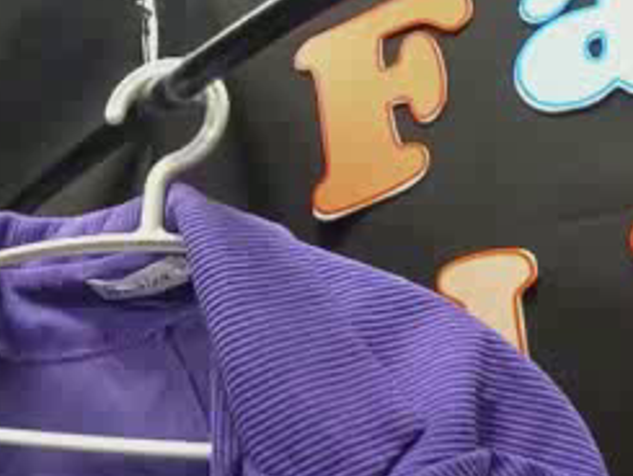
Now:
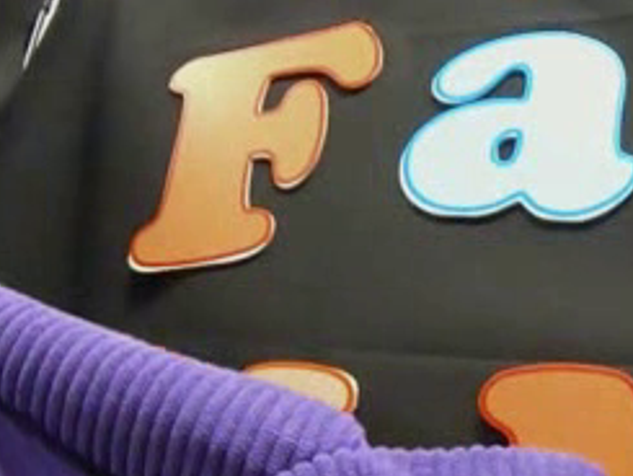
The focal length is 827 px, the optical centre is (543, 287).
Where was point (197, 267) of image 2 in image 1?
[375, 202]
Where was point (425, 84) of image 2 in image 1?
[512, 12]
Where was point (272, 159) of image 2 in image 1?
[408, 102]
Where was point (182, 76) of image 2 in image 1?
[303, 56]
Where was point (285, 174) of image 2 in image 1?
[423, 111]
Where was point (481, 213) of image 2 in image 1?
[590, 102]
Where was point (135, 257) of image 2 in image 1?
[319, 208]
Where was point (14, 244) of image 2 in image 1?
hidden
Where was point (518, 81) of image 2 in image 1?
out of view
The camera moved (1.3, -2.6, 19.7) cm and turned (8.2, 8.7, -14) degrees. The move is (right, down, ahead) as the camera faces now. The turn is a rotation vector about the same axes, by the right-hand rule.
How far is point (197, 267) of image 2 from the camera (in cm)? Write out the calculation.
Match in image 1: (375, 202)
Lens distortion: too large to triangulate
Depth by eye ≈ 83.7 cm
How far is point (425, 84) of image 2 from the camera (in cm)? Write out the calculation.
Match in image 1: (512, 12)
Lens distortion: too large to triangulate
Depth by eye ≈ 84.7 cm
